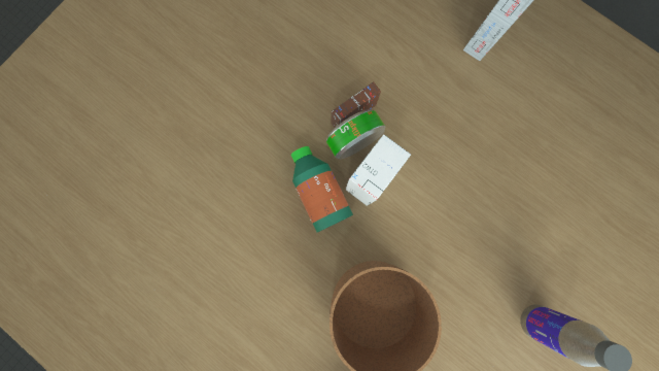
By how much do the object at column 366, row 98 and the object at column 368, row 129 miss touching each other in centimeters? ~0.9 cm
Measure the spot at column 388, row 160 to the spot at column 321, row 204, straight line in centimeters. ~11.4 cm
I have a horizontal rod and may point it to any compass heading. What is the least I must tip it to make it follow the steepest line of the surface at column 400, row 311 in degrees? ~0 deg
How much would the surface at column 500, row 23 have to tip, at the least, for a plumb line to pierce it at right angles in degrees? ~90 deg
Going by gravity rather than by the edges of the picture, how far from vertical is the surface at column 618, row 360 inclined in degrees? ~90 deg
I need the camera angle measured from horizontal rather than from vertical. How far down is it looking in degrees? ~83 deg
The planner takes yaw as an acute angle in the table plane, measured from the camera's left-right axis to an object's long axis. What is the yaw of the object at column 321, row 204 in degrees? ~64 deg
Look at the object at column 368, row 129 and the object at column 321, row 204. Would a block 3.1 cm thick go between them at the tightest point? Nope
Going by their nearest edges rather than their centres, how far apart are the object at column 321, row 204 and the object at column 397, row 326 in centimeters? ~6.7 cm
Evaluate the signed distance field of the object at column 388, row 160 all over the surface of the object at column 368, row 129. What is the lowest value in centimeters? ~1.5 cm
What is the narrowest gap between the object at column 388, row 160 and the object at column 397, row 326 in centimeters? ~8.2 cm
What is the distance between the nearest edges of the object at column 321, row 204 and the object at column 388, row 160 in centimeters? ~0.9 cm
